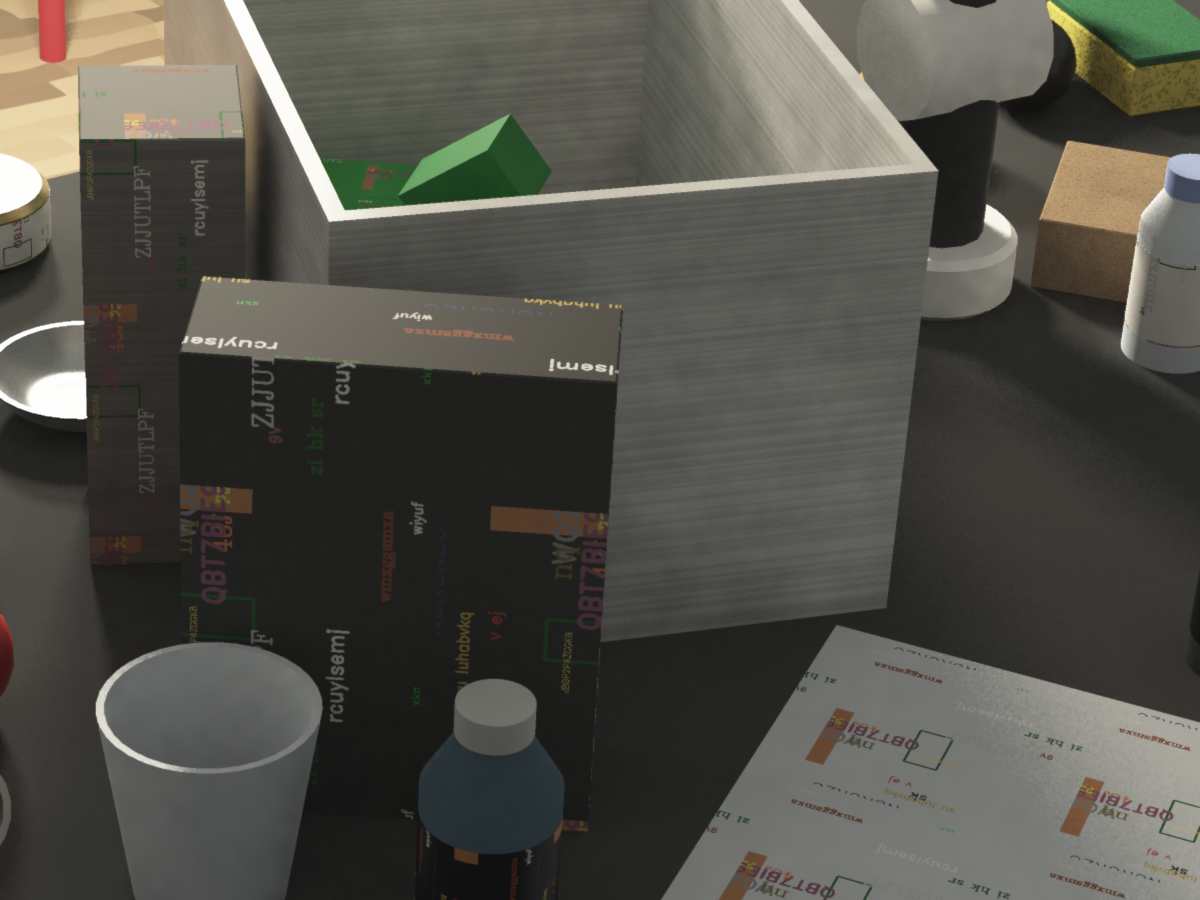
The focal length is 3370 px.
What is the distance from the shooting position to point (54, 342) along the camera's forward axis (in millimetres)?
1658

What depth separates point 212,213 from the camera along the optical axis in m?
1.433

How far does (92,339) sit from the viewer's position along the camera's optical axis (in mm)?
1457

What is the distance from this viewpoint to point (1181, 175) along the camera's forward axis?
5.517 feet

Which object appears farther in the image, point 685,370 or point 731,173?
point 731,173

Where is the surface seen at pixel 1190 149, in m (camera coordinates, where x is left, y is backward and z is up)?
(-0.342, -1.954, 0.174)

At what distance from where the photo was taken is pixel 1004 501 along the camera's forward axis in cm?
160.8

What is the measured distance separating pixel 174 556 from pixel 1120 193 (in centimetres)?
58.1

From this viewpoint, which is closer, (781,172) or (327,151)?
(781,172)

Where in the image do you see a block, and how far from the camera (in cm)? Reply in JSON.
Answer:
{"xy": [479, 168], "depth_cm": 148.6}

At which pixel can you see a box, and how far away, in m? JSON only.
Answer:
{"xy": [149, 279], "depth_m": 1.446}

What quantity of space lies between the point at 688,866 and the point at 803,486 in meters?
0.201

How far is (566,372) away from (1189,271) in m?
0.532

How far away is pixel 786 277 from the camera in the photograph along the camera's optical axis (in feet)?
4.646

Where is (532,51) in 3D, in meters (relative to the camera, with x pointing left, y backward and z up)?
(0.035, -1.750, 0.207)

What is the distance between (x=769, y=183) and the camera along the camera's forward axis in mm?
1391

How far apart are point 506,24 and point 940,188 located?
0.784 ft

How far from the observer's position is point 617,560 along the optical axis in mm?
1467

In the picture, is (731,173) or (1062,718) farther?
(731,173)
